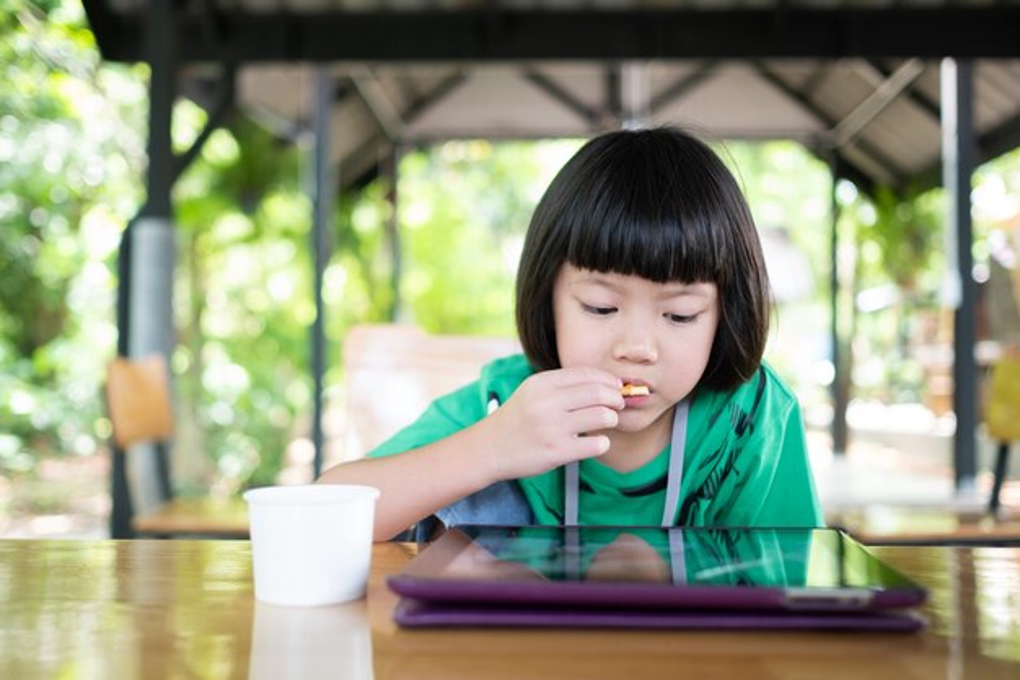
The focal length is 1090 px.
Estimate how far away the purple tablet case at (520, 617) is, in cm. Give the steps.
Opposite edges: (392, 614), (921, 617)
Physical size ≈ 29.9 cm
Size in pixels = √((921 − 392)² + (617 − 614)²) = 529 px
Depth = focal length × physical size ÷ size in pixels = 1090 × 29.9 ÷ 529 = 61.6 cm
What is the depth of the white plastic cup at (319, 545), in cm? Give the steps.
Opposite edges: (243, 495), (379, 495)
Physical size ≈ 8.8 cm
Size in pixels = 379 − 243 = 136 px
Depth = focal length × physical size ÷ size in pixels = 1090 × 8.8 ÷ 136 = 70.5 cm
